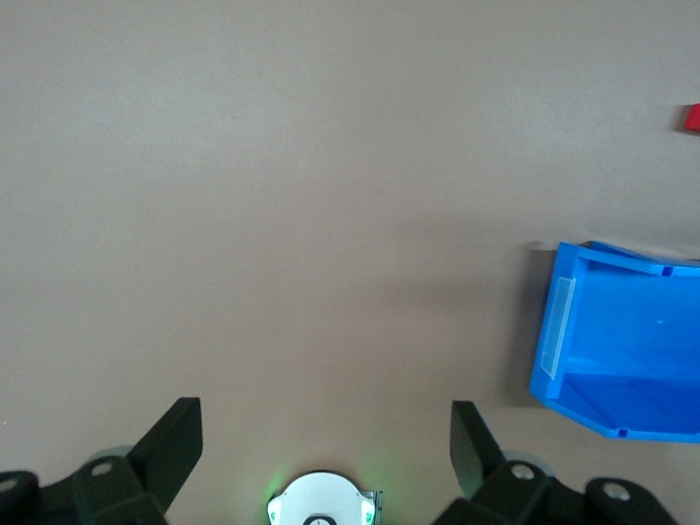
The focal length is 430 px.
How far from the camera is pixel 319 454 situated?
0.714m

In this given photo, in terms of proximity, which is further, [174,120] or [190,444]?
[174,120]

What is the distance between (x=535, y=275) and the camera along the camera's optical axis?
0.650 meters

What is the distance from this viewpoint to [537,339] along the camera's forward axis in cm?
67.3

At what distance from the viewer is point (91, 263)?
63.5 centimetres

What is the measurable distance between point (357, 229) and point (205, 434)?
0.426 m

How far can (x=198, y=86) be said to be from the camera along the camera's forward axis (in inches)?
22.97

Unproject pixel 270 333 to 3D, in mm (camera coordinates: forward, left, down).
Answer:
(664, 129, 103)

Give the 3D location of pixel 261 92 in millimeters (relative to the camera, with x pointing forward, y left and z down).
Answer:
(586, 127, -243)

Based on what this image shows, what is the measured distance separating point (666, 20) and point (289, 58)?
0.517 m

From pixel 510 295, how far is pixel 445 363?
14.8 centimetres

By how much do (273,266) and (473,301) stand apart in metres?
0.311

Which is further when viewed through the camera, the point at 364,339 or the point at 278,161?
the point at 364,339

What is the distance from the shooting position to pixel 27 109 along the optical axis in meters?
0.587

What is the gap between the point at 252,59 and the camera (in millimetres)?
577

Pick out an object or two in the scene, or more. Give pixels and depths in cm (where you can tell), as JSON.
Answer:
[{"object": "empty blue bin", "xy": [552, 339], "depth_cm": 62.0}, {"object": "red cube", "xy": [692, 118]}]

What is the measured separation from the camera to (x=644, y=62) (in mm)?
586
